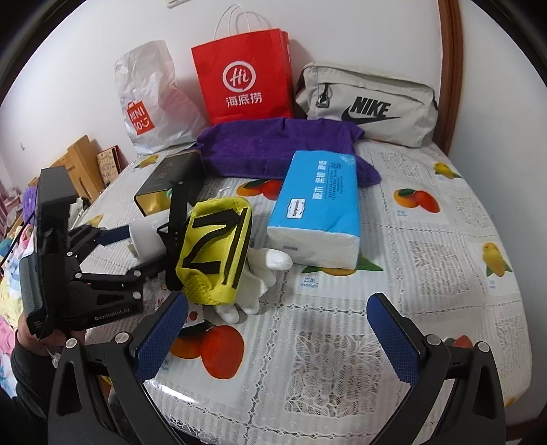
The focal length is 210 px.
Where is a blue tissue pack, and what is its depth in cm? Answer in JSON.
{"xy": [314, 224], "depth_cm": 18.7}
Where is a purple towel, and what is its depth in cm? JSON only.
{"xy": [259, 149], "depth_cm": 41.7}
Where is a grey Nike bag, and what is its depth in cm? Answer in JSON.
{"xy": [394, 109], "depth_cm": 36.4}
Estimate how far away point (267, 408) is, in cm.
12.8
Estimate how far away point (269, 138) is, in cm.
45.1
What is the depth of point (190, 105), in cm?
46.8
